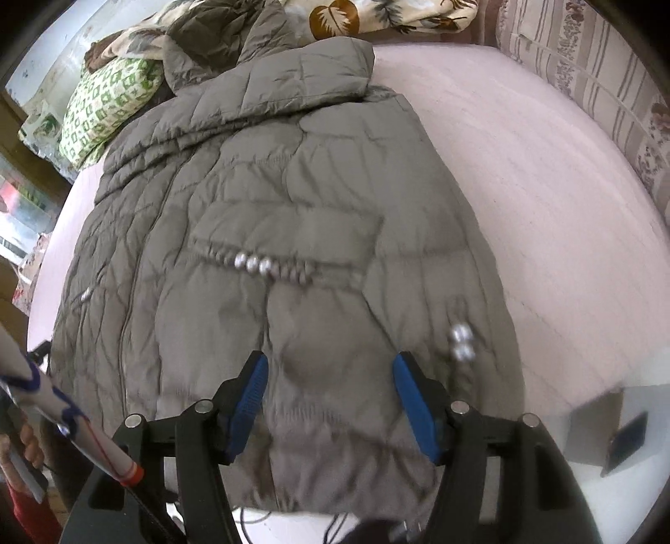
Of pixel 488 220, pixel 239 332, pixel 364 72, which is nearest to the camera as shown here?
pixel 239 332

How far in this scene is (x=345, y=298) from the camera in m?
0.129

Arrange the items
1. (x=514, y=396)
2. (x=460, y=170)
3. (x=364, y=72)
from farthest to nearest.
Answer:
1. (x=364, y=72)
2. (x=460, y=170)
3. (x=514, y=396)

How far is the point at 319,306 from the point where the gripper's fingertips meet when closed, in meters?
0.029

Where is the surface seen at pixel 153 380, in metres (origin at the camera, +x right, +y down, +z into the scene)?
(-0.128, 0.066, 0.144)

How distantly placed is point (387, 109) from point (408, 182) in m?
0.106

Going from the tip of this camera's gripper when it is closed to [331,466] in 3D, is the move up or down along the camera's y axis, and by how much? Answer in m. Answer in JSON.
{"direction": "down", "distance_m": 0.048}

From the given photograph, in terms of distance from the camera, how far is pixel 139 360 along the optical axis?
0.152 metres

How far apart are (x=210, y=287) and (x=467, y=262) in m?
0.156

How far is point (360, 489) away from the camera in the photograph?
9.4cm

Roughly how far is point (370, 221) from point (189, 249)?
139 millimetres

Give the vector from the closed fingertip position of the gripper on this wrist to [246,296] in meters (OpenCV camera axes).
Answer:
(-0.053, -0.032, 0.021)

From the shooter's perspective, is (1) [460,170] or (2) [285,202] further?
(1) [460,170]

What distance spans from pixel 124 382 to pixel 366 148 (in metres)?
0.261

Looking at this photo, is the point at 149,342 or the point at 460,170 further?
the point at 460,170

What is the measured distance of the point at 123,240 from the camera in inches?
8.18

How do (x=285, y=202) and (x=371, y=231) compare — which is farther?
(x=285, y=202)

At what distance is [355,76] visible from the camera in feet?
0.686

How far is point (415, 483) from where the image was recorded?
0.091 m

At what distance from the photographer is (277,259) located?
152mm

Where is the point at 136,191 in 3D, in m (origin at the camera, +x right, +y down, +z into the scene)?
(-0.258, -0.130, 0.251)

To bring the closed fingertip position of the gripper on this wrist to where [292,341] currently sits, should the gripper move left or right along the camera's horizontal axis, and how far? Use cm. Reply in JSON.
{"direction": "left", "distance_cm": 2.1}

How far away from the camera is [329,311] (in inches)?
5.08

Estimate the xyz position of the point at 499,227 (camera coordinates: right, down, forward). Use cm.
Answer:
(13.0, -4.7, 16.3)

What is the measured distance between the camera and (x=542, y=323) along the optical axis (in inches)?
5.22

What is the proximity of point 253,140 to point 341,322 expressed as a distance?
0.210 metres

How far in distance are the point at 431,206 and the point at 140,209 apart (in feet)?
0.986
